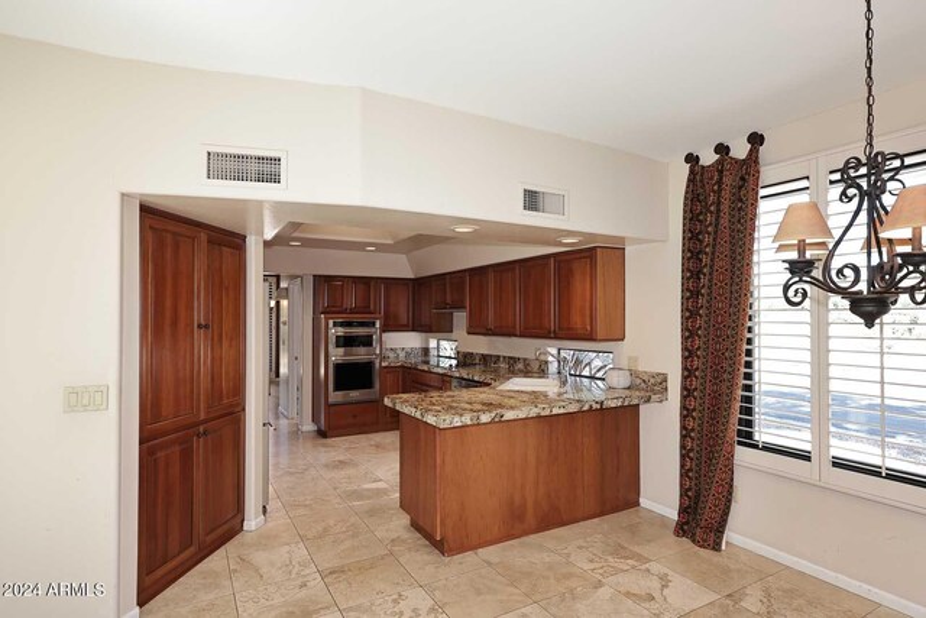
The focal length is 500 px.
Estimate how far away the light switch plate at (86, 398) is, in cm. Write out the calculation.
Endpoints: (63, 399), (109, 397)
Real size ≈ 21.4 cm
Size in the image = √((109 − 63)² + (399 − 397)²) = 46 px
Depth = focal length × real size ÷ size in the image = 500 × 21.4 ÷ 46 = 232.6 cm
